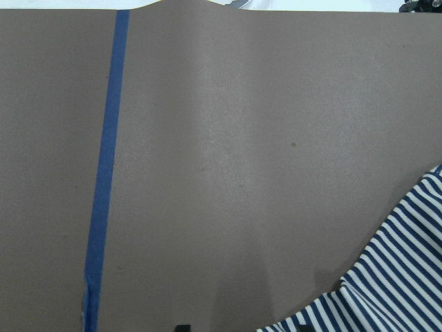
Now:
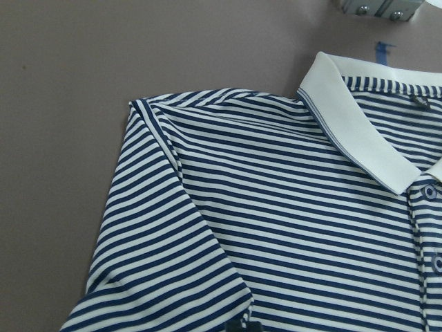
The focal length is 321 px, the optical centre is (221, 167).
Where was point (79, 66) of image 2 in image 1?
[346, 136]
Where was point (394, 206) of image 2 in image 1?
out of view
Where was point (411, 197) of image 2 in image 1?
out of view
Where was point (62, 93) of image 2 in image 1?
[340, 168]
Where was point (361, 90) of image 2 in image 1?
out of view
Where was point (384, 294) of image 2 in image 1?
out of view
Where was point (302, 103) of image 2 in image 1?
out of view
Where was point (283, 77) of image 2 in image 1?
out of view
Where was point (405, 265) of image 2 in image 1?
out of view
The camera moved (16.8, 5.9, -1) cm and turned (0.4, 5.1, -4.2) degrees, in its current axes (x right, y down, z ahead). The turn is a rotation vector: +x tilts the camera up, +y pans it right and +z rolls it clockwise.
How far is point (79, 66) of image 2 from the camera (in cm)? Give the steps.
Match in image 1: (346, 136)
Lens distortion: small
With the camera's turn undone = (346, 136) rotated by (-0.4, -5.1, 4.2) degrees = (316, 147)
Shift in x = 316 - 79 = 237 px
Pixels from centre = 316 - 221 = 95 px
Depth = (focal length × move right - pixels from centre × move ahead) / shift = (321 × 16.8 - 95 × (-1)) / 237 = (5392.8 - (-95)) / 237 = 5487.8 / 237 = 23.2 cm
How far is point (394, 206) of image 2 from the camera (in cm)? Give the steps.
Match in image 1: out of view, so can't triangulate
Estimated depth ≈ 22.6 cm
